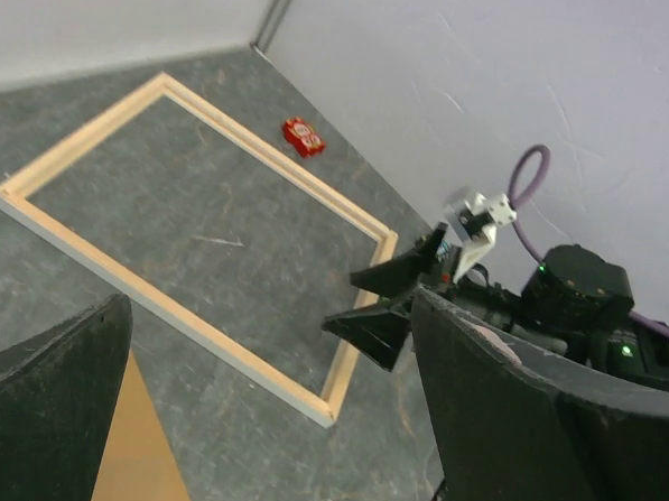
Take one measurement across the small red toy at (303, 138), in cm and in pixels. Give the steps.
Real size ~ 7.4 cm
Opposite edges: (287, 120), (316, 152)
Size in the image = sqrt((316 - 287)**2 + (152 - 120)**2) = 43 px
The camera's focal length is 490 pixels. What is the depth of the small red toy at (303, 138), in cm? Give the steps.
Depth = focal length * real size / size in the image = 490 * 7.4 / 43 = 84.3 cm
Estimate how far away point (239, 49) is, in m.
0.893
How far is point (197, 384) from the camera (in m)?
0.497
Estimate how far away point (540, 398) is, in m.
0.076
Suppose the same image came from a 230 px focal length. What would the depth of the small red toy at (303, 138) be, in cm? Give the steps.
Depth = focal length * real size / size in the image = 230 * 7.4 / 43 = 39.6 cm
